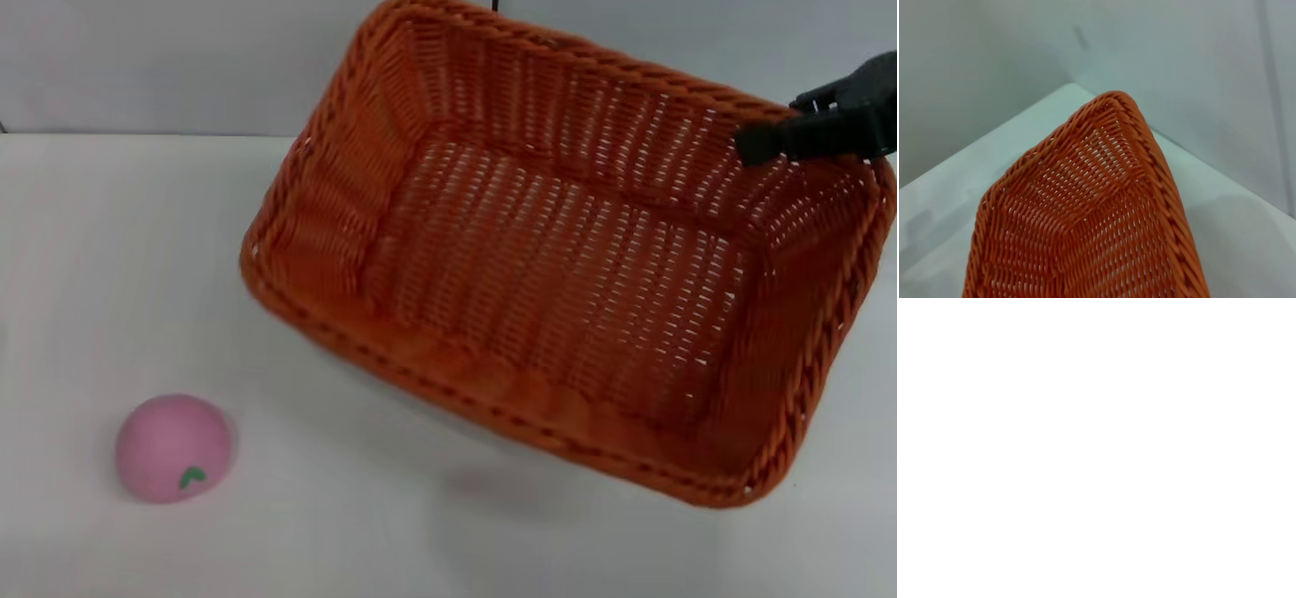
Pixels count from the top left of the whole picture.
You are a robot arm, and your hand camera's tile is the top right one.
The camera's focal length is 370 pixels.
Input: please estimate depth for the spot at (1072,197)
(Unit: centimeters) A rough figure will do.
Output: 51 cm
